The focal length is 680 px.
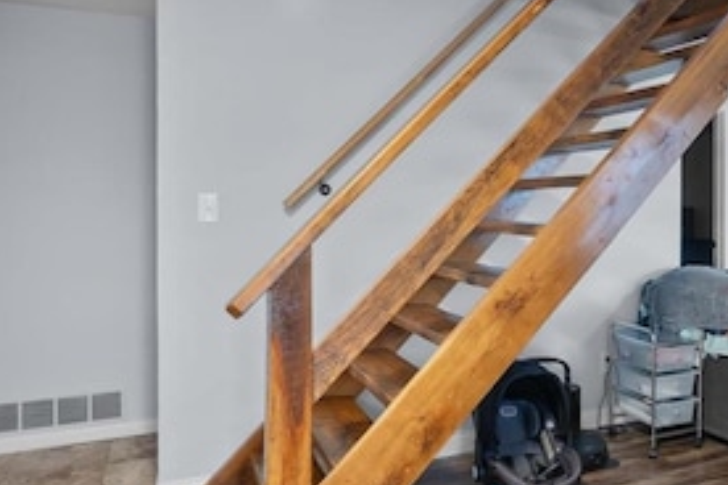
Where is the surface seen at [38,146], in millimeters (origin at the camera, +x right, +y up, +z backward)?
(-1495, 462, -3629)

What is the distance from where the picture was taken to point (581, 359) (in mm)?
3459

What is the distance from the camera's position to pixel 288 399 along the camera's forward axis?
1902mm

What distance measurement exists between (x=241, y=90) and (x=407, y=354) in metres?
1.34

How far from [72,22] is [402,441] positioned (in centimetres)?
272

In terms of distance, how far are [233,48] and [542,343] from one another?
2000 mm

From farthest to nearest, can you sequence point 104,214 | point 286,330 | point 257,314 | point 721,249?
point 721,249, point 104,214, point 257,314, point 286,330

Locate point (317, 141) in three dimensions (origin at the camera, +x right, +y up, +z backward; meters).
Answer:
(-0.16, 0.43, -3.01)

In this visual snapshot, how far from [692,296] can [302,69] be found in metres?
2.14

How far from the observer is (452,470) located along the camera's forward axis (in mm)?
3081

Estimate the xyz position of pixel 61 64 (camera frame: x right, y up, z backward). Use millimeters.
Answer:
(-1395, 861, -3635)

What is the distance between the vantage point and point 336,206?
1861 millimetres

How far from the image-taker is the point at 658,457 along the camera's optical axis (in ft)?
9.94

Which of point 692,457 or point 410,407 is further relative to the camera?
point 692,457

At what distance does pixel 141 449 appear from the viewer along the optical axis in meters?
3.51

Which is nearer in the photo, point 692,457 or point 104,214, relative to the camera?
point 692,457

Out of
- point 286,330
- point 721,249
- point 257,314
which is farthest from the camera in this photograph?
point 721,249

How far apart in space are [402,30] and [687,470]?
7.78 feet

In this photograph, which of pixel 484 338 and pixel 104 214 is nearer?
pixel 484 338

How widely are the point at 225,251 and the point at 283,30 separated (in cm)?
95

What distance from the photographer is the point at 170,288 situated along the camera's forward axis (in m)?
2.90

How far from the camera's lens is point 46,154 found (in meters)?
3.64

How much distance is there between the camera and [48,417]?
144 inches
